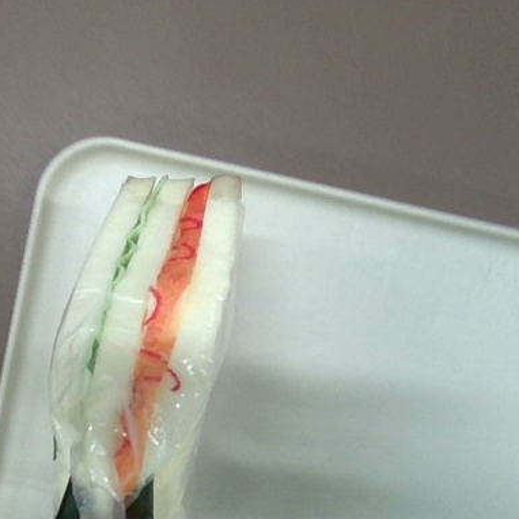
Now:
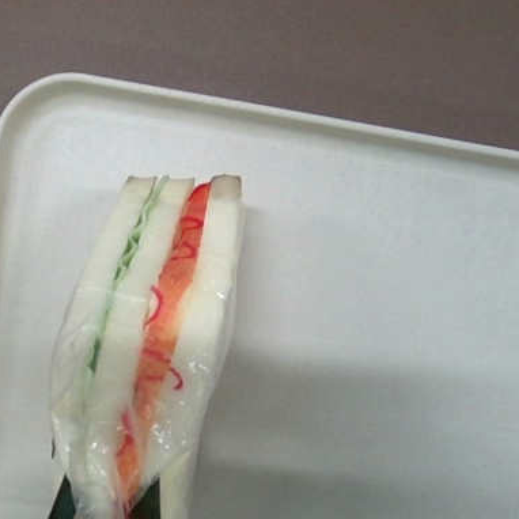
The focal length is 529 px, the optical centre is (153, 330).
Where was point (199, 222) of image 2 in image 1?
moved
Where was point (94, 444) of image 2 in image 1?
moved
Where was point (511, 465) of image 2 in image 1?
[464, 480]
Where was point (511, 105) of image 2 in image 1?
[472, 183]
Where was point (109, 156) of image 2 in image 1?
hidden
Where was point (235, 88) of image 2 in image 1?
[247, 156]
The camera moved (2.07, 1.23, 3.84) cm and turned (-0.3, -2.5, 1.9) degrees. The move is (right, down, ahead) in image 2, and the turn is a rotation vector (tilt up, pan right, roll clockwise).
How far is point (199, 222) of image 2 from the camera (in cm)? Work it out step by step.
In image 1: it moved, so can't triangulate
Estimated depth: about 18.5 cm
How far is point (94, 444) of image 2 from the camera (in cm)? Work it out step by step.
In image 1: it moved, so can't triangulate
Estimated depth: about 14.6 cm
